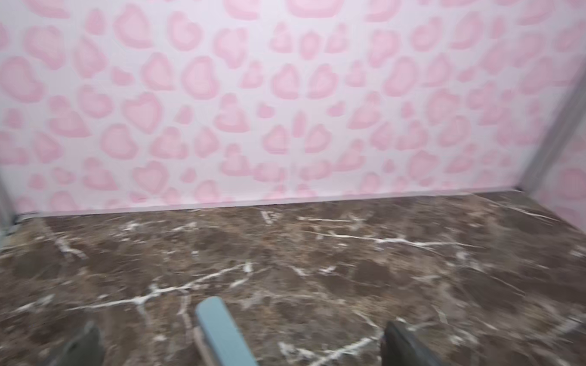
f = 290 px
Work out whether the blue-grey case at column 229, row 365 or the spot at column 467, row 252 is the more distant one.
The spot at column 467, row 252
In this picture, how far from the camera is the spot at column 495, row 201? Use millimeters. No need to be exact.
757 millimeters
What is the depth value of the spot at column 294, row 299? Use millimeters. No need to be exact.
452 millimeters
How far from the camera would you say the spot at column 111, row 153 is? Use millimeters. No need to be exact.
507 millimeters
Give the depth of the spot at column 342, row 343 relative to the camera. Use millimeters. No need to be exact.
412 millimeters
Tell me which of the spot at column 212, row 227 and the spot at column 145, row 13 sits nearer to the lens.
The spot at column 145, row 13
